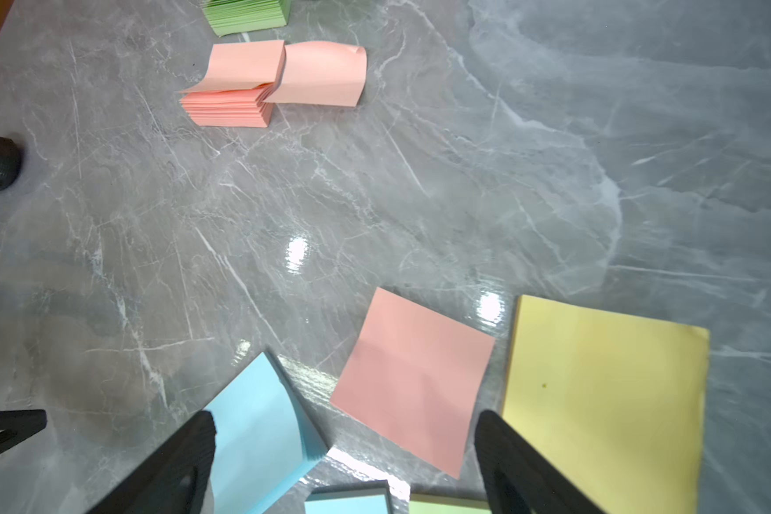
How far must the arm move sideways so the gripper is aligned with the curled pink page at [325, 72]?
left: 1.9 centimeters
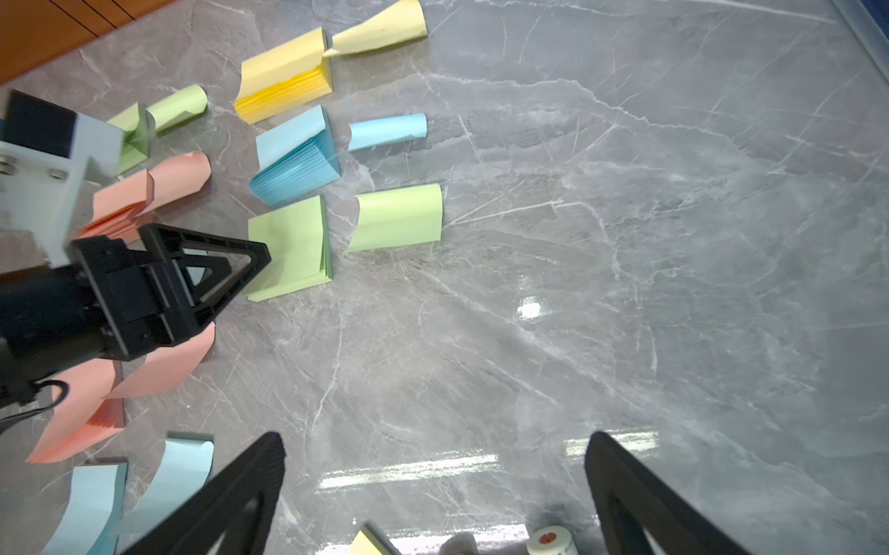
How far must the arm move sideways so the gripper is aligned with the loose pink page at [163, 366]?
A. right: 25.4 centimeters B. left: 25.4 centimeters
B
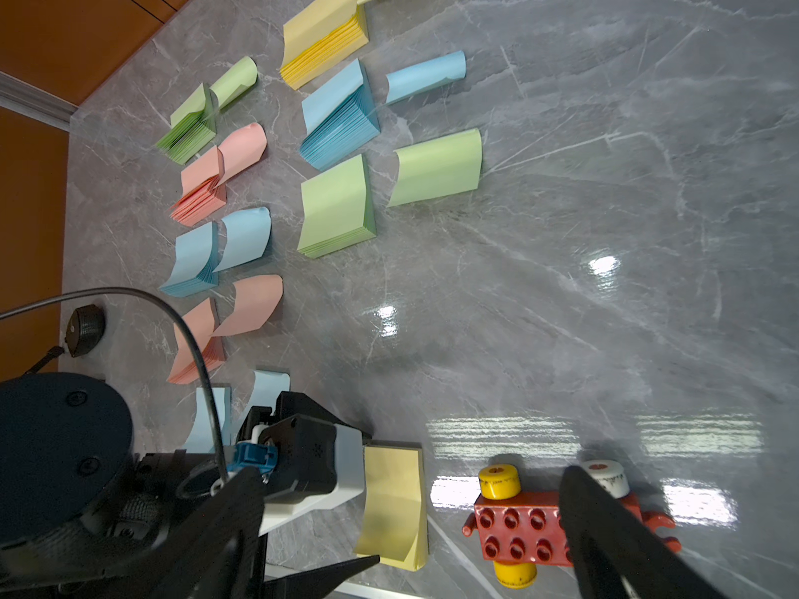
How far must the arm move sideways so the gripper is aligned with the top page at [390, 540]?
left: 1.7 centimeters
